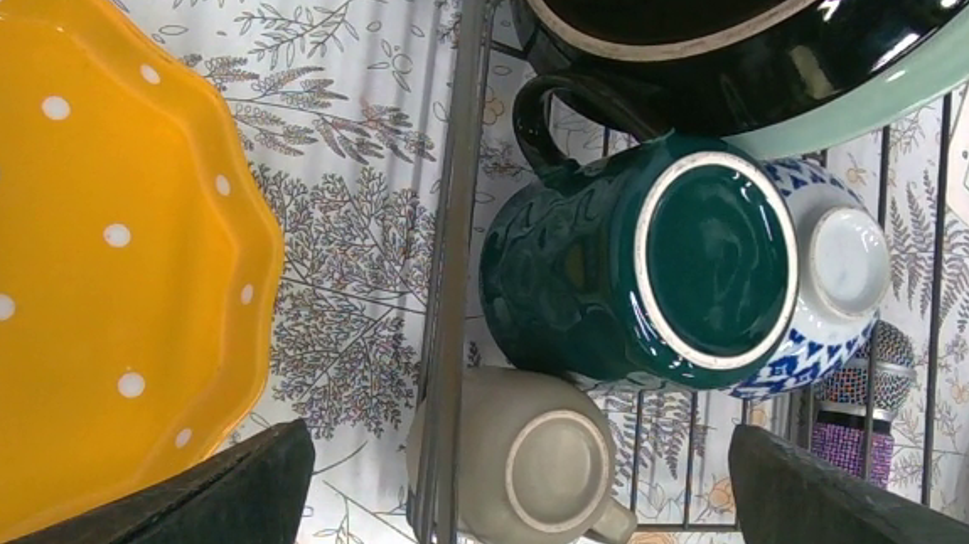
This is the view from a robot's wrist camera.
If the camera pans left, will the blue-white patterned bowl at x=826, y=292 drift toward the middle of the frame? no
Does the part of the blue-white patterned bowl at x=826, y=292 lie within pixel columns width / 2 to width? yes
